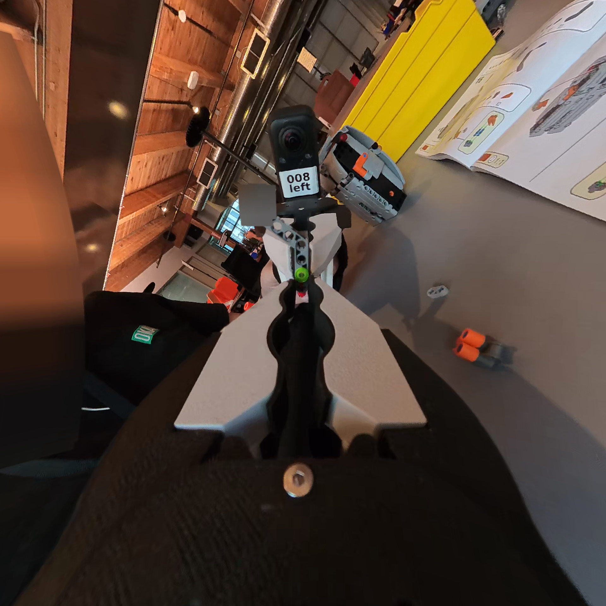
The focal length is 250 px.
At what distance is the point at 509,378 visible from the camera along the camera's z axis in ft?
0.40

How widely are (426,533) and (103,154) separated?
13.825 feet

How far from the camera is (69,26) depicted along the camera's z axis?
7.085 ft

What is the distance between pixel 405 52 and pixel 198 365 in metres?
0.48

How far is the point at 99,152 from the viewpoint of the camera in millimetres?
2973

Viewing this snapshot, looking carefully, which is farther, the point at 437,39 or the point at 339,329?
the point at 437,39

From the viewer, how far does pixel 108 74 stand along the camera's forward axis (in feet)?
8.25

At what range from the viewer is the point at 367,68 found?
1896mm

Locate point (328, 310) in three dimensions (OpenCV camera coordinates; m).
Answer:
(0.010, 0.003, 0.106)

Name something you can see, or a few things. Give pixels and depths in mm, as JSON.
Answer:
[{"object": "green pin", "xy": [301, 274], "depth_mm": 144}, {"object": "partly built model", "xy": [360, 177], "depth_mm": 311}, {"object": "open instruction booklet", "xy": [541, 114], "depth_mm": 181}, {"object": "yellow bin", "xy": [419, 75], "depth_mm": 362}, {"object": "small grey connector", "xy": [437, 291], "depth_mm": 188}]

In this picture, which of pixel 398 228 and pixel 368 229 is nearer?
pixel 398 228

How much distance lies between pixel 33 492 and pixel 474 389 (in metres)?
0.34

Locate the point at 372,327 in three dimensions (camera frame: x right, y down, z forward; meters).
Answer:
(0.027, 0.009, 0.097)

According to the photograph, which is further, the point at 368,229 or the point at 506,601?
the point at 368,229

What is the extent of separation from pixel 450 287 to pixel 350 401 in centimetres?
15.3

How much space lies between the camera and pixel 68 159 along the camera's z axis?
9.291 feet

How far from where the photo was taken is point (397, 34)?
1.59m

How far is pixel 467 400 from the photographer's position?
133 mm
